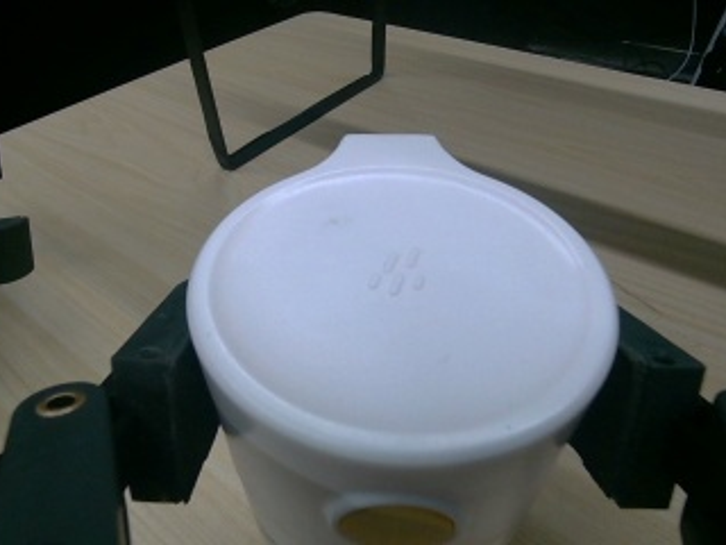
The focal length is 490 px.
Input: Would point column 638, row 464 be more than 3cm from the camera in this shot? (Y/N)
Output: Y
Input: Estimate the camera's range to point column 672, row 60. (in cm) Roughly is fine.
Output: The camera is 206cm from point column 672, row 60.
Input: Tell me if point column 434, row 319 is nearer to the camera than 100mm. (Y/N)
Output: Y
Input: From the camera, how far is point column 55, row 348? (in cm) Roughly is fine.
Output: The camera is 27cm from point column 55, row 348.
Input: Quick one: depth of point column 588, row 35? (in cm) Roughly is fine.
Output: Depth: 218cm.
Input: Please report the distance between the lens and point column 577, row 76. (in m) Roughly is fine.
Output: Roughly 0.57m from the viewpoint.
